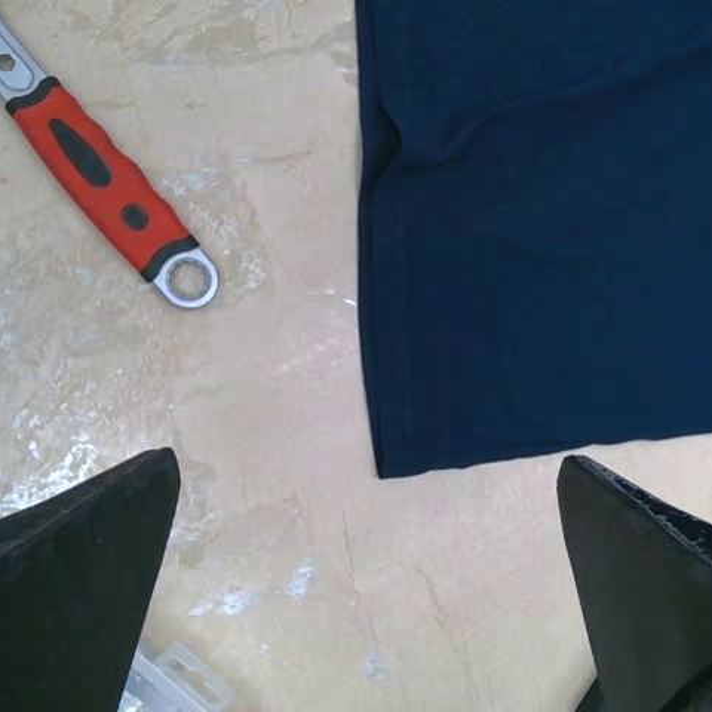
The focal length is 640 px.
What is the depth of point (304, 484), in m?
0.364
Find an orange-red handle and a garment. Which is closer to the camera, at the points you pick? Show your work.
Orange-red handle: pixel (104, 181), depth ~ 32.1 cm
Garment: pixel (689, 196), depth ~ 43.2 cm
Compare the depths: 32.1 < 43.2
Answer: orange-red handle
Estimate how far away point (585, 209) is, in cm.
41.0
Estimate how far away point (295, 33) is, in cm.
36.5
